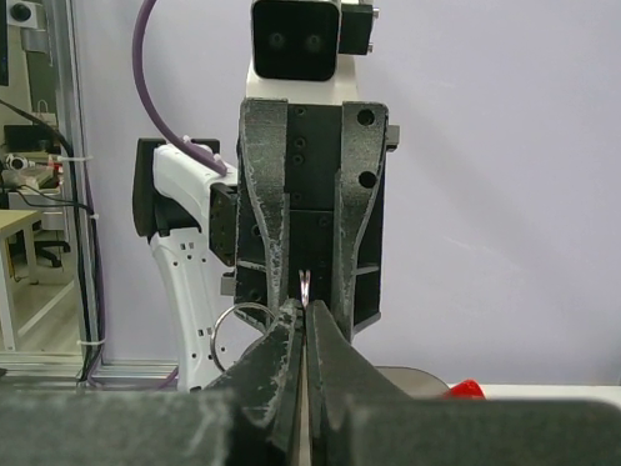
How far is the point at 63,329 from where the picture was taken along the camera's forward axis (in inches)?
93.90

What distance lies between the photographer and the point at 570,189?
2.726ft

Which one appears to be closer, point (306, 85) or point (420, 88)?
point (306, 85)

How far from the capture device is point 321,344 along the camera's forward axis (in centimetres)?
10.4

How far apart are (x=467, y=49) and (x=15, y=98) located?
3.57 meters

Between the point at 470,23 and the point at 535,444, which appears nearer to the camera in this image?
the point at 535,444

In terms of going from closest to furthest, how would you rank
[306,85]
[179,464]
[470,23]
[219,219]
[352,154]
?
[179,464], [352,154], [306,85], [219,219], [470,23]

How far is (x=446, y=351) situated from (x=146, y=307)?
1.816 ft

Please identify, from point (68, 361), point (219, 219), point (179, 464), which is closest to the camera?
point (179, 464)

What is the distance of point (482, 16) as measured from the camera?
75.1 cm

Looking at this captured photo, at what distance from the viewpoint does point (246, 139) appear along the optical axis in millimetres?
217

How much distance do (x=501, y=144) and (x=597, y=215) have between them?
0.735 ft

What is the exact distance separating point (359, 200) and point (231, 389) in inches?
5.36

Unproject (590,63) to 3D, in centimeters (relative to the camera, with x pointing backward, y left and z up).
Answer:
(-77.6, -44.4, 26.9)

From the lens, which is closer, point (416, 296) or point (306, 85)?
point (306, 85)

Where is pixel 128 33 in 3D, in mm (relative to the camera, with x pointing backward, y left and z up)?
(-730, 271, 296)

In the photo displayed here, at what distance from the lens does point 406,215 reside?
2.723ft

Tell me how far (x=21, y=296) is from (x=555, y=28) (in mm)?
3153

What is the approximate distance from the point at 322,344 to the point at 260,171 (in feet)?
0.39

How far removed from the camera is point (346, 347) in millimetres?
102

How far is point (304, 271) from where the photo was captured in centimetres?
23.0

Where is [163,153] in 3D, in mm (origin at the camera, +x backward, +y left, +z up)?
(-524, 158, 85)

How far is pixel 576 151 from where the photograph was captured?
814mm
